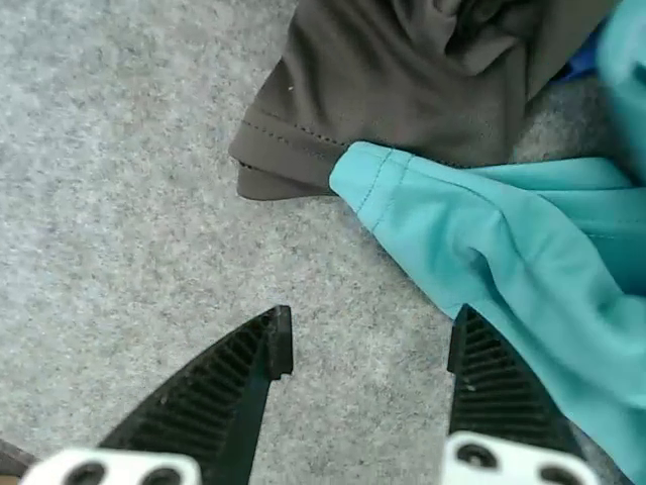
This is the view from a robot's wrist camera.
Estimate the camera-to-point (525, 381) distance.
Approximately 0.092 metres
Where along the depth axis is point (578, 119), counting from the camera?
Approximately 0.152 metres
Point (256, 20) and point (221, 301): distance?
Approximately 0.099 metres
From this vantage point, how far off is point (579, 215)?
Approximately 0.154 metres
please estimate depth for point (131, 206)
Approximately 0.166 metres
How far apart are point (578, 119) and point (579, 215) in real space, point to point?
Approximately 0.032 metres
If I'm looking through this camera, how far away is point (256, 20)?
Approximately 0.147 metres
